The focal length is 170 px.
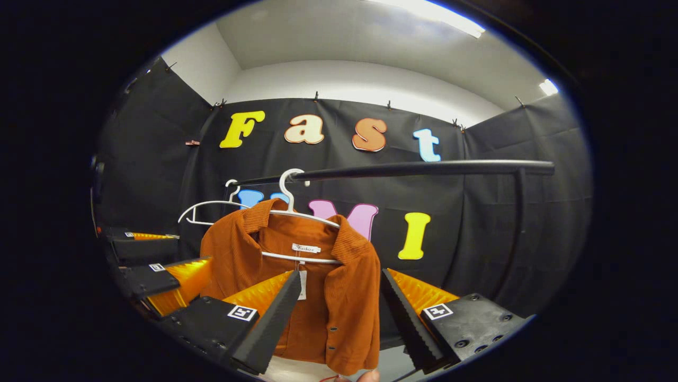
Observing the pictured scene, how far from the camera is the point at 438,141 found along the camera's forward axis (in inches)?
40.35

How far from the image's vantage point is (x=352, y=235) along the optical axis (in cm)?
31.2

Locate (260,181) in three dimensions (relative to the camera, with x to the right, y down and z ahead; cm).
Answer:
(-20.5, -3.9, 40.0)

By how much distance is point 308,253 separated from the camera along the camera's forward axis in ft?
1.07

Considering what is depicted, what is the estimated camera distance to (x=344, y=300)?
0.29 metres

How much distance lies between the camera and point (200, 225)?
764mm

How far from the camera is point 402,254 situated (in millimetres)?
838

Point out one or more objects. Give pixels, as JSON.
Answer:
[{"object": "paper tag", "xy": [303, 283]}]

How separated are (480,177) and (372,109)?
928 mm

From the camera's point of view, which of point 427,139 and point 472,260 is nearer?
point 472,260

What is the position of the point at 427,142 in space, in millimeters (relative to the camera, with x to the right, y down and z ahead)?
(595, -404, 1006)

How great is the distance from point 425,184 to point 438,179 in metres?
0.12

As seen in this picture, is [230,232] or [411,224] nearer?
[230,232]

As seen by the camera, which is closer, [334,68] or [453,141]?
[453,141]

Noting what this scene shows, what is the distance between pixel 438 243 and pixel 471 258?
1.015 ft

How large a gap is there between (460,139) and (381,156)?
2.602ft

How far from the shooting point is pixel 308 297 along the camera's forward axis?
0.993ft

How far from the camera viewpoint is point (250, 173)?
0.87 meters
